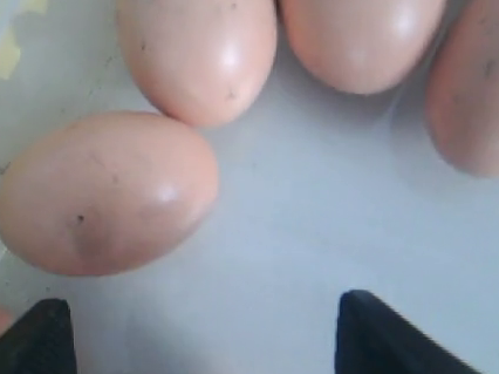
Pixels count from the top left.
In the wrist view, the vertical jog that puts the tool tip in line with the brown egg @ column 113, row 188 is 2.4 cm up.
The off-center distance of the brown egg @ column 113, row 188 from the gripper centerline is 2.1 cm to the left.
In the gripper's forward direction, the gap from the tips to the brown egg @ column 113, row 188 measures 2.4 cm.
